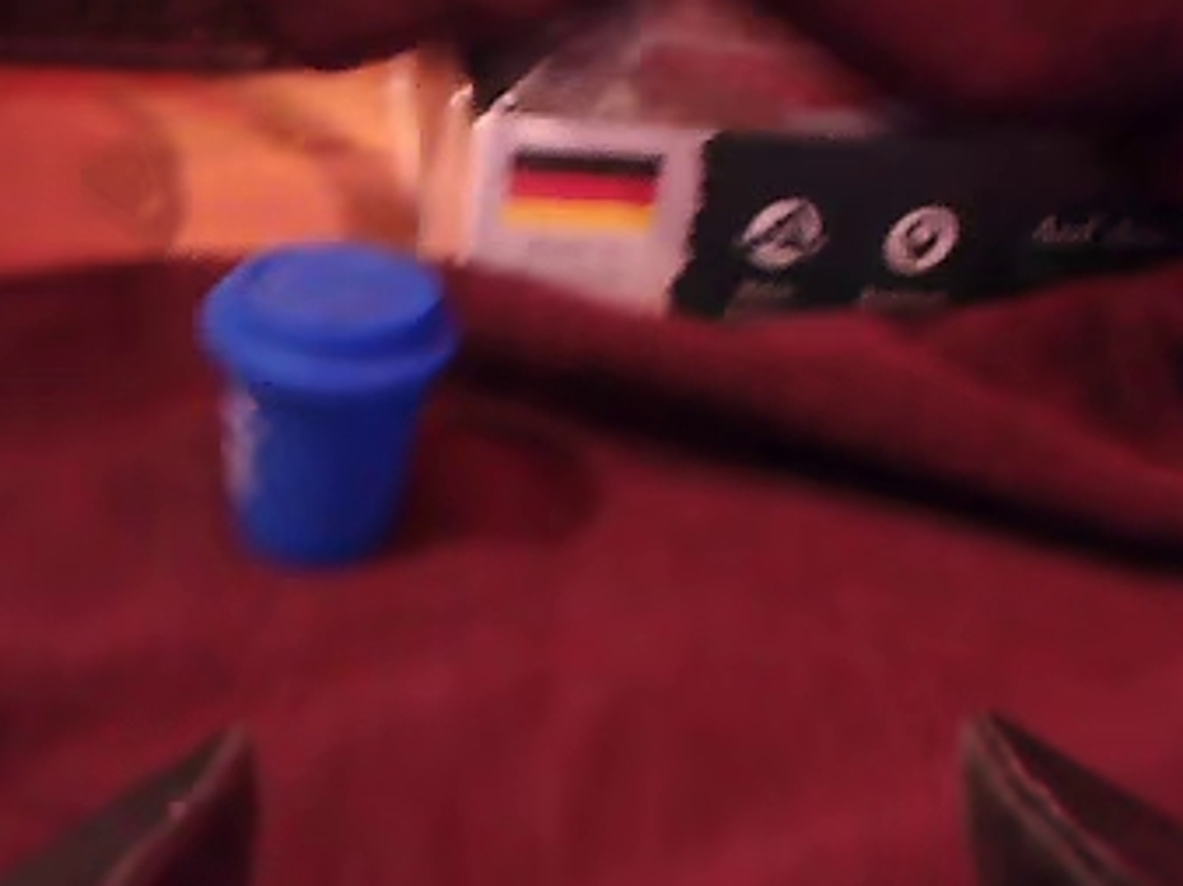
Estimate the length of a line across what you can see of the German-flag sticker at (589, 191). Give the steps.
Actual span ≈ 2.6 cm
Edge pixels: (506, 188), (657, 195)
Span in pixels = √((657 − 506)² + (195 − 188)²) = 151 px
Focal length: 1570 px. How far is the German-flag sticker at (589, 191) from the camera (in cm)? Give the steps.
Depth = focal length × actual span ÷ span in pixels = 1570 × 2.6 ÷ 151 = 27.0 cm
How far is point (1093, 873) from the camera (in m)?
0.10
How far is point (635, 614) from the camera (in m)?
0.23
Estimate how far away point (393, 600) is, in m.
0.23
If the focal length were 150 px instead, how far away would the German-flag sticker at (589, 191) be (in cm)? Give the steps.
Depth = focal length × actual span ÷ span in pixels = 150 × 2.6 ÷ 151 = 2.6 cm
